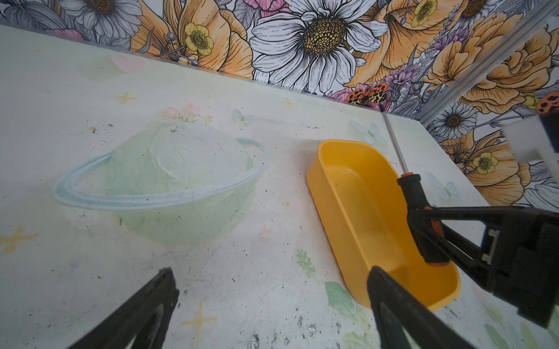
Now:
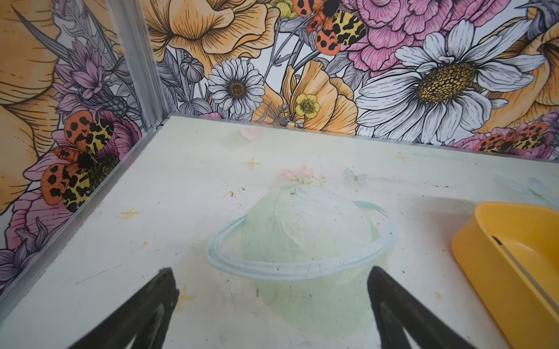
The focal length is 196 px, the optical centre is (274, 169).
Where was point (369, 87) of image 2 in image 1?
[260, 28]
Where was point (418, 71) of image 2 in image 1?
[302, 19]
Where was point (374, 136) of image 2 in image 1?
[270, 82]
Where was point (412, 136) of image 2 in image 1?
[301, 85]
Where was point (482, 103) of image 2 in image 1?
[350, 60]
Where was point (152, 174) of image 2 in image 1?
out of view
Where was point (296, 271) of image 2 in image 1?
[167, 199]
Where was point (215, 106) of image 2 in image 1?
[70, 21]
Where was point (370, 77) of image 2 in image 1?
[261, 16]
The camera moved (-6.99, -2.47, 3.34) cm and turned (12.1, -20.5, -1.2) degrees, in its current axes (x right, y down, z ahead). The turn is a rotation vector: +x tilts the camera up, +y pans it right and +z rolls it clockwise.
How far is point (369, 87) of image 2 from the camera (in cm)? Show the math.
Same point in image 1: (260, 28)
Lens distortion: small, but non-square pixels can throw off triangulation
Depth by eye ≈ 42.3 cm
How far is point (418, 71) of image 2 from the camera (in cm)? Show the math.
Same point in image 1: (302, 19)
Lens distortion: small, but non-square pixels can throw off triangulation
Depth by eye ≈ 39.8 cm
